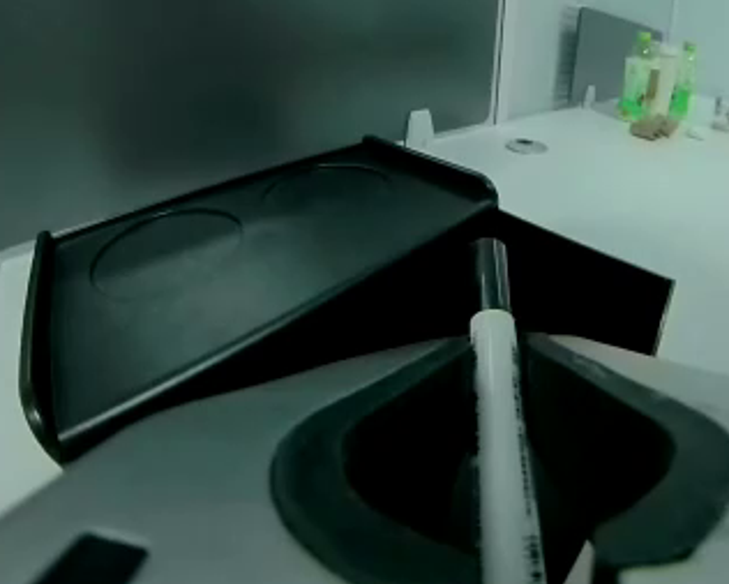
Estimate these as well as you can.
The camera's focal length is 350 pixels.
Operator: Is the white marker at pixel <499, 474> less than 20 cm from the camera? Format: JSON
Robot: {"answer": true}
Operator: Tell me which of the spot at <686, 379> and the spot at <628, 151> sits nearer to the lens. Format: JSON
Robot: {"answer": "spot at <686, 379>"}
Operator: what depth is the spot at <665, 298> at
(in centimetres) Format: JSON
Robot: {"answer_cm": 13.4}
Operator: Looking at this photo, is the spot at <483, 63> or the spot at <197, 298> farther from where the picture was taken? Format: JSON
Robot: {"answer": "spot at <483, 63>"}
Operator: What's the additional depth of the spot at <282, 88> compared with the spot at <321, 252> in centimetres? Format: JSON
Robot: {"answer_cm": 16.0}
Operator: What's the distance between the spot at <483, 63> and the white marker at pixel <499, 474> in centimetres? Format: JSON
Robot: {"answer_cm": 55.0}
